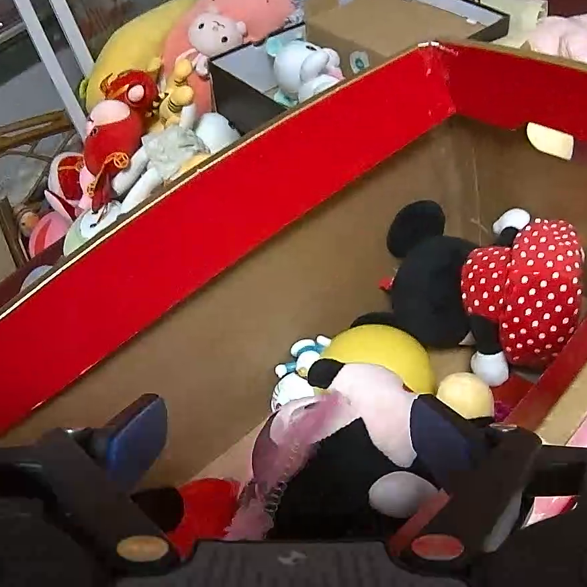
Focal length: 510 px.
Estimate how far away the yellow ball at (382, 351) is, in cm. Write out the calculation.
True size: about 8.1 cm
Endpoints: (337, 334), (432, 370)
Size in pixels = sqrt((432 - 337)^2 + (370 - 334)^2) = 102 px
Distance = focal length * true size / size in pixels = 510 * 8.1 / 102 = 40.5 cm
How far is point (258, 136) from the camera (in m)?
0.343
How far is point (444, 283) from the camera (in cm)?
40.5
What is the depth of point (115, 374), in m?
0.346
